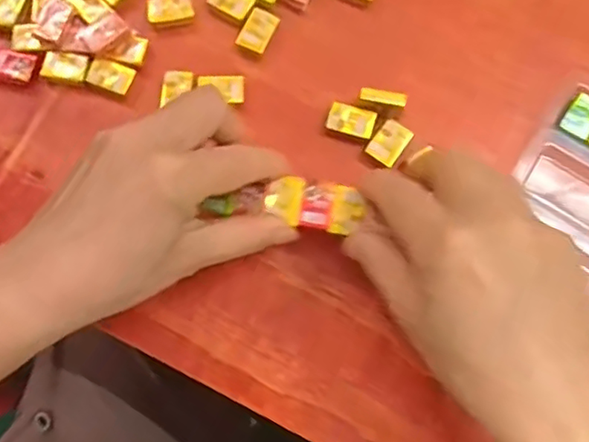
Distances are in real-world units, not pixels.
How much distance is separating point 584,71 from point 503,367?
0.203 m

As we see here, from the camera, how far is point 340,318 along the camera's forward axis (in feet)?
0.996

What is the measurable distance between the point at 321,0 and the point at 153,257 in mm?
195

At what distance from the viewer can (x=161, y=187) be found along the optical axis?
223 millimetres

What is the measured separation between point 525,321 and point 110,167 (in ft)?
0.548

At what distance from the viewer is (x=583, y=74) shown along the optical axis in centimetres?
33.1

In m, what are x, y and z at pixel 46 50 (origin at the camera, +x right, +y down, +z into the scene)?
(-0.142, -0.098, 0.323)

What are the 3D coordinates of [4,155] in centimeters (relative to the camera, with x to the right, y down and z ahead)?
(-16.4, -3.7, 31.9)

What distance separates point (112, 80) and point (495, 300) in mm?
236

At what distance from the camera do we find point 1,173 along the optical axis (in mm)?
317

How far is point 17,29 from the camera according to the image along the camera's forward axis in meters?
0.324

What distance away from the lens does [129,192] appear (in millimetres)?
224

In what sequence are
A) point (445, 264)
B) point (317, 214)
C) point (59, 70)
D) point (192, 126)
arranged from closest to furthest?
1. point (445, 264)
2. point (192, 126)
3. point (317, 214)
4. point (59, 70)

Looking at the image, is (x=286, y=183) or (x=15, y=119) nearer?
(x=286, y=183)

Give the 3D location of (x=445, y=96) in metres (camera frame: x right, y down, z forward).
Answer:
(0.087, -0.072, 0.337)

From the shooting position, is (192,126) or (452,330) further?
(192,126)

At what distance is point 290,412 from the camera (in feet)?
0.969

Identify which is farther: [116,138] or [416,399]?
[416,399]

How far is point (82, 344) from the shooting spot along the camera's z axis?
1.224 ft

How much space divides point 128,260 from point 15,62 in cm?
17.0

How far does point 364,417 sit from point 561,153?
179 millimetres

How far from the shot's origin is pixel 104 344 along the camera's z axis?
0.371 metres

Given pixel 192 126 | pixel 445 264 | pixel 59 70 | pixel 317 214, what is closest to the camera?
pixel 445 264
